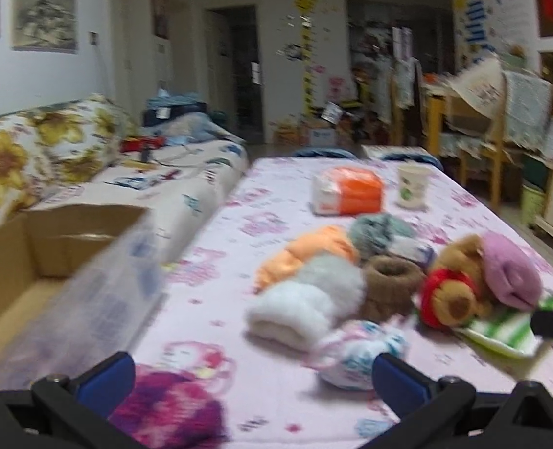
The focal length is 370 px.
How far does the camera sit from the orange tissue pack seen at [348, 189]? ~594 mm
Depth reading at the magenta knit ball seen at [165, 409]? ~184 mm
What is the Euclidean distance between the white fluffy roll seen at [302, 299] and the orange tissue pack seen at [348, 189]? ~336 mm
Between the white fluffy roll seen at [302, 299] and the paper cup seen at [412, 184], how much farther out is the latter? ~330 mm
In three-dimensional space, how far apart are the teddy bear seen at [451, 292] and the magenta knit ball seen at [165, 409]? ~250 mm
